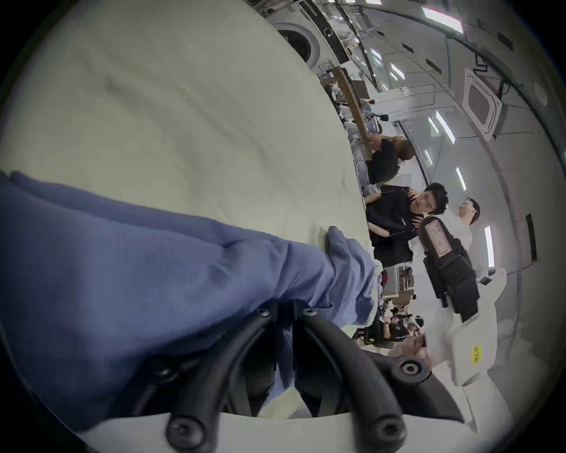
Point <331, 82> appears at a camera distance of 0.97 meters.
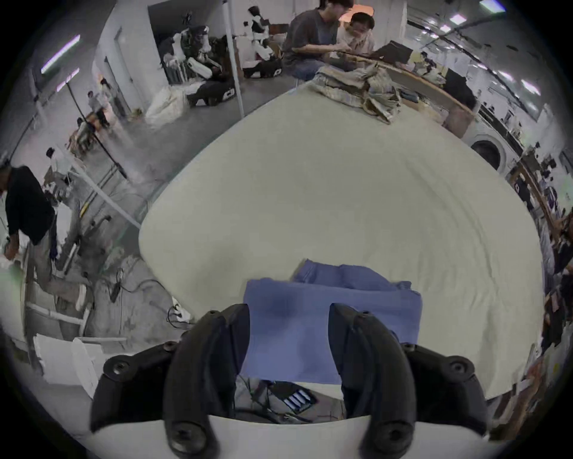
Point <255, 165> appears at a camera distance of 0.35 meters.
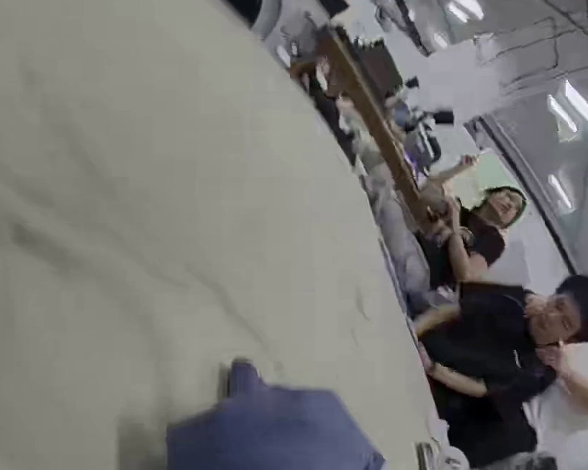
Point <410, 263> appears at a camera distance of 1.69 meters.
